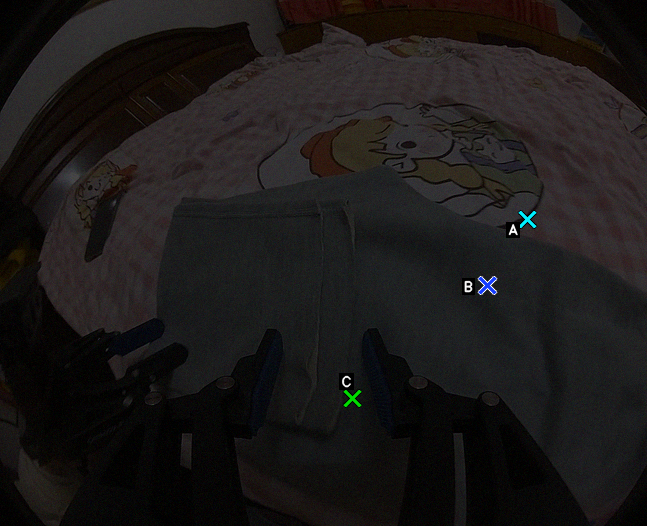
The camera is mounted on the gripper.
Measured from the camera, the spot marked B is one hundred sixteen millimetres away.
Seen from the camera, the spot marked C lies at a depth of one hundred seventeen millimetres.
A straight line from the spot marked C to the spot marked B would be ninety-five millimetres long.
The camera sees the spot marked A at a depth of one hundred forty-two millimetres.
